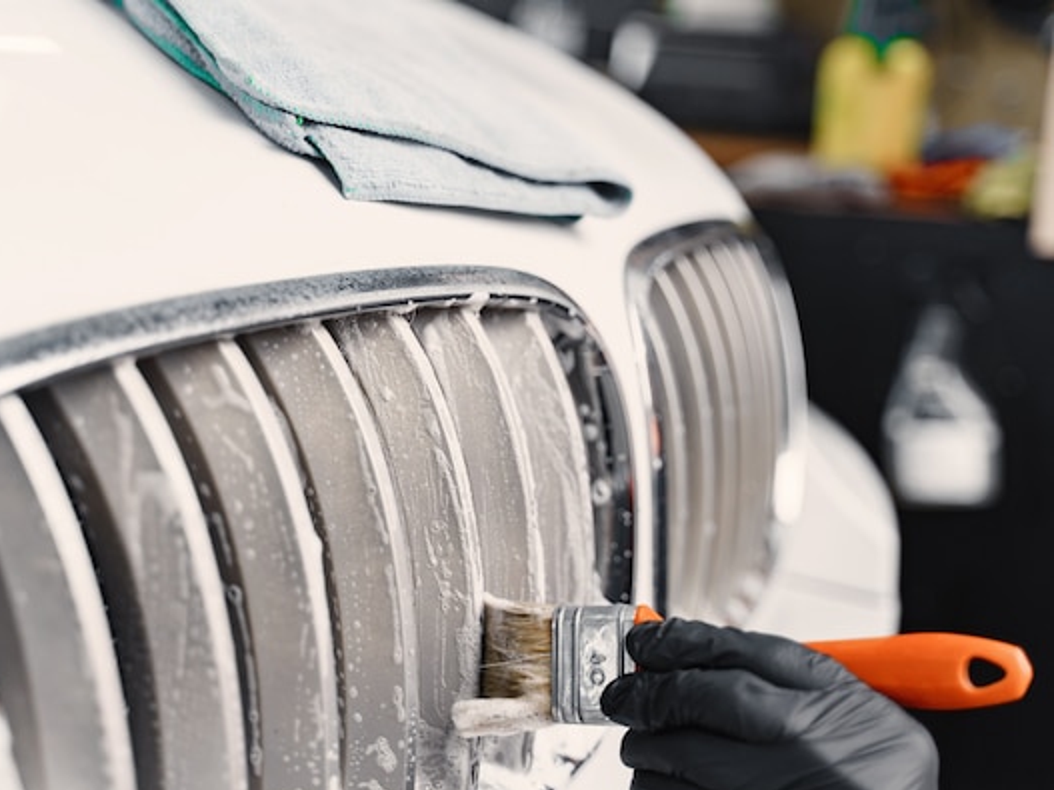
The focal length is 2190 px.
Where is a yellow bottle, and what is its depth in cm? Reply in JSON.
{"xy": [871, 103], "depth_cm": 240.7}
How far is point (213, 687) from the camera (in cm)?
79.9
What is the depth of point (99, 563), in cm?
78.4
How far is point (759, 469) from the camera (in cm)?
127.3
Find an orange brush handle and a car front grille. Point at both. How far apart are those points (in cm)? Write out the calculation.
Orange brush handle: pixel (925, 667), depth ≈ 88.6 cm
Car front grille: pixel (721, 415), depth ≈ 121.3 cm
Gap across the image ≈ 11.0 cm
Depth gap = 121.3 - 88.6 = 32.7 cm
Straight-line distance = √(gap across the image² + depth gap²) = √(11.0² + 32.7²) = 34.5 cm
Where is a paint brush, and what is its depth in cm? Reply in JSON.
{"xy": [597, 655], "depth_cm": 91.3}
